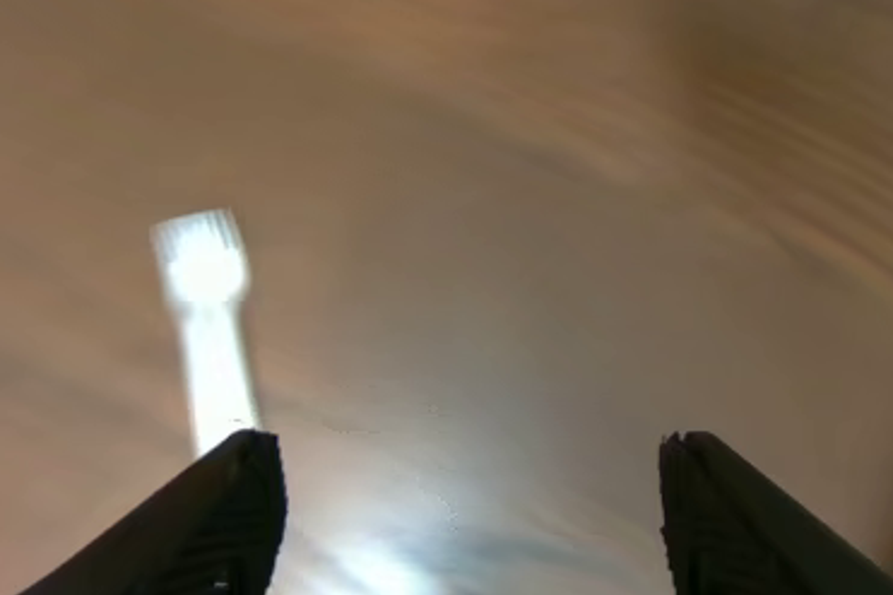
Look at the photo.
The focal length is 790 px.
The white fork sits 38.4 centimetres from the gripper's fingertips.
